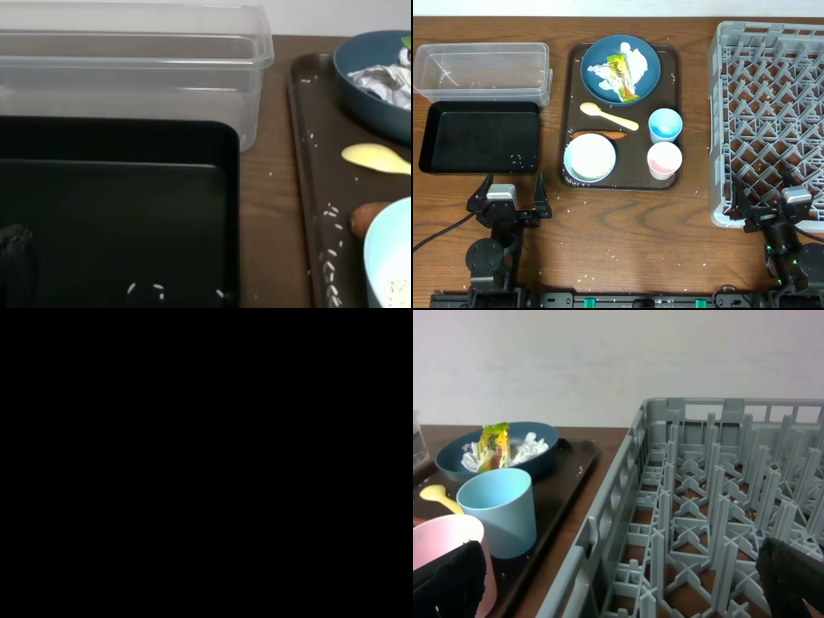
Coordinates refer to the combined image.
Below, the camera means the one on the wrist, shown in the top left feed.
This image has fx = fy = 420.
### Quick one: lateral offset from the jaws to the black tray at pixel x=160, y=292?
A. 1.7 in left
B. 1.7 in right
A

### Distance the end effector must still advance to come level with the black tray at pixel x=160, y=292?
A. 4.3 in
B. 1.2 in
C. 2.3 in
A

